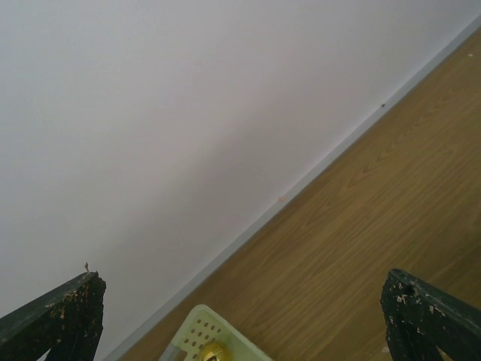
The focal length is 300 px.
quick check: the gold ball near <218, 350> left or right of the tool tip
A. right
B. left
B
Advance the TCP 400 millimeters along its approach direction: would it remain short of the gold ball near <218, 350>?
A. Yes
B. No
B
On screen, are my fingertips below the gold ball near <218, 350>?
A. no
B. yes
A
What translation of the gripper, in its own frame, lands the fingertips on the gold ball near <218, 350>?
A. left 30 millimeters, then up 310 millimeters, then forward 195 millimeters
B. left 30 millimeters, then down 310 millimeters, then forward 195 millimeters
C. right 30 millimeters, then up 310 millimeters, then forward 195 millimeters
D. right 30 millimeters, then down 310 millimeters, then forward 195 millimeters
B
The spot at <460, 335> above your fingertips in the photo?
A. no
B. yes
A
